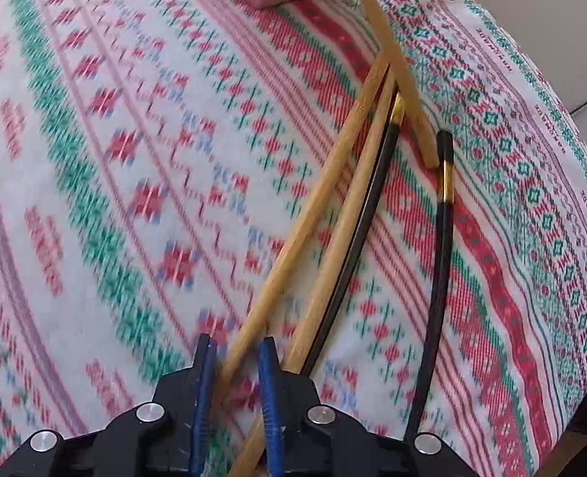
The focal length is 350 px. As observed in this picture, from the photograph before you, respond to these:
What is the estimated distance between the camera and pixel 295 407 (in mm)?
79

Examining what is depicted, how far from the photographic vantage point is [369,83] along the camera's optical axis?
7.08 inches

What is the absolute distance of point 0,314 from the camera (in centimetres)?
11.9

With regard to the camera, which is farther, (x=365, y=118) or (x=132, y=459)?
(x=365, y=118)

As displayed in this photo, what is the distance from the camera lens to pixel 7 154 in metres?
0.138

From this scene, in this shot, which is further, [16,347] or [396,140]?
[396,140]

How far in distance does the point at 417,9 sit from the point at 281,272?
248mm

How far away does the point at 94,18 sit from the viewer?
0.171 m

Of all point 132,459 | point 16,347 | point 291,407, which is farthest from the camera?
point 16,347

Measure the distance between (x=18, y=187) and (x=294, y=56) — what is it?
6.74 inches

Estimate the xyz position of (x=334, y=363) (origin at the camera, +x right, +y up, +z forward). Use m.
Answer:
(0.019, -0.054, 0.144)

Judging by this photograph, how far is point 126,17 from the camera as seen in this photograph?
0.575ft

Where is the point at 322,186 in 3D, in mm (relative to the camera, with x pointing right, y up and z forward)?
(13, 24, 159)

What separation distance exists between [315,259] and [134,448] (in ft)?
0.366

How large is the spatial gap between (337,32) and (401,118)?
0.249ft

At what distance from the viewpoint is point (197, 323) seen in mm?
139

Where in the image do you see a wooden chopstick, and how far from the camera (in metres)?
(311, 225), 0.153 metres

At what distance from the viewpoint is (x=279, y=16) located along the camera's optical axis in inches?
7.63
